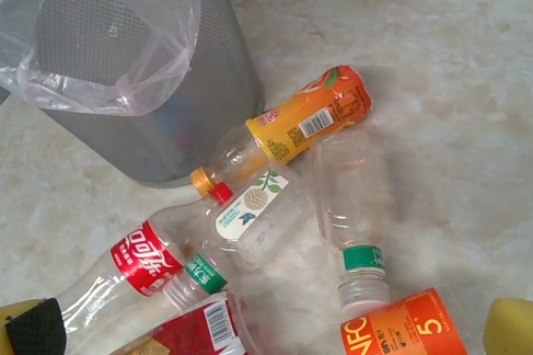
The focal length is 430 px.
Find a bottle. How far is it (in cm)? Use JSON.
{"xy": [335, 101], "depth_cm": 43.6}
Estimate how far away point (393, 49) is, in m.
0.525
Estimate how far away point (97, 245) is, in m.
0.495
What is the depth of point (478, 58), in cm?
48.0
